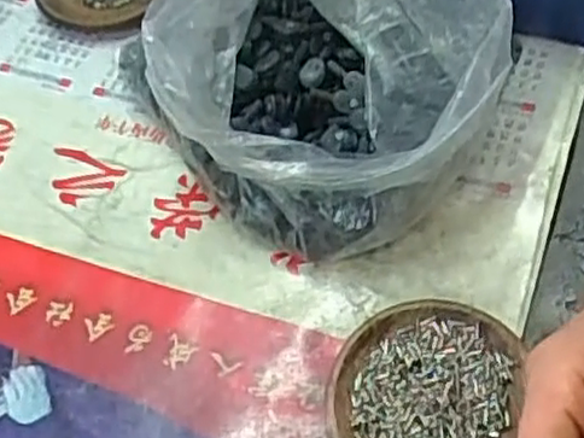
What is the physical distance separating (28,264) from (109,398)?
4.24 inches

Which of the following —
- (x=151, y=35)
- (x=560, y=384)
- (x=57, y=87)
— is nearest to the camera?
(x=560, y=384)

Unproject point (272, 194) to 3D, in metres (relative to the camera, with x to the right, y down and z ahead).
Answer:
(-0.012, -0.014, 0.495)

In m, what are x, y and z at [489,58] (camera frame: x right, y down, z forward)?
(0.118, -0.096, 0.496)

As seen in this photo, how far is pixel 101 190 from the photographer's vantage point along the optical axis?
557 mm

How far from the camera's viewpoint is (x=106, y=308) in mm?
508

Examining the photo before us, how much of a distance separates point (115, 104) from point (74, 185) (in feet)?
0.232

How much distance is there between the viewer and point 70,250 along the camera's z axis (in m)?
0.534

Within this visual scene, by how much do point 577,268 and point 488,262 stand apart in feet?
0.171

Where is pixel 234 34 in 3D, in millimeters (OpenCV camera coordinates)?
(-37, -118, 533)

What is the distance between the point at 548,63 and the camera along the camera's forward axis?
582 millimetres

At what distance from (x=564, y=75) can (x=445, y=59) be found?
112 millimetres

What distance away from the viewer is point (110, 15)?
2.094 feet

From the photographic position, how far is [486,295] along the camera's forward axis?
482 mm

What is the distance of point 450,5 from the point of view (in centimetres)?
51.7

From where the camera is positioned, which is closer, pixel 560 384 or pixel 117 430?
pixel 560 384

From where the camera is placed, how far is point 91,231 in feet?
1.772

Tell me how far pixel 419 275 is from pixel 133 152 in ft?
0.701

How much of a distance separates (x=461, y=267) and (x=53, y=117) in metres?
0.302

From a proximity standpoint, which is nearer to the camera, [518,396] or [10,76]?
[518,396]

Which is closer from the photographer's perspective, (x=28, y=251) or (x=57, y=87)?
(x=28, y=251)

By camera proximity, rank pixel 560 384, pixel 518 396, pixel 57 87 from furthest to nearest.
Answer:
pixel 57 87 → pixel 518 396 → pixel 560 384

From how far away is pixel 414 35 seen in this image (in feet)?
1.694
